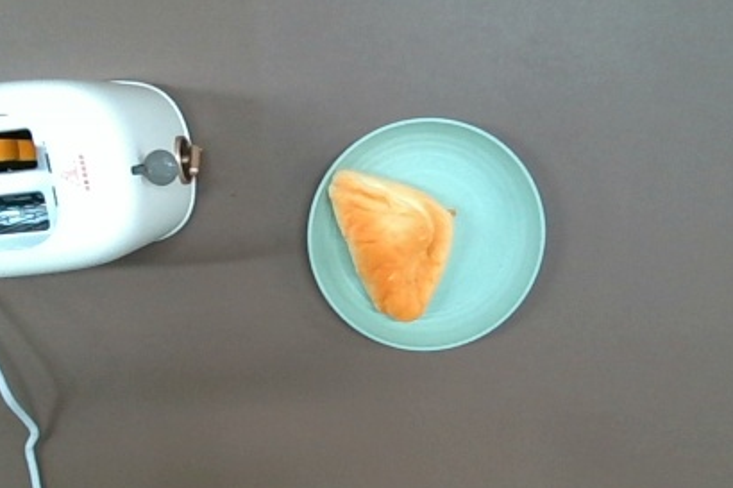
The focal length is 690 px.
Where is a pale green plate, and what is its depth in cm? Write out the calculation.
Pixel: (512, 192)
Edges: (308, 235), (546, 235)
Size in pixels = 546 - 308 = 238 px
Actual size ≈ 20.2 cm
Depth = focal length * actual size / size in pixels = 690 * 20.2 / 238 = 58.6 cm
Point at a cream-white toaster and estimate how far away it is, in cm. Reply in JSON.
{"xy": [4, 179], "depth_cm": 46.3}
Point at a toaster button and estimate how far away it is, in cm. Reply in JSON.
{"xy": [161, 165], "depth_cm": 47.3}
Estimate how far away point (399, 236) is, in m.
0.559
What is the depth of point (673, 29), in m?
0.542
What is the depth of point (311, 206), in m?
0.586
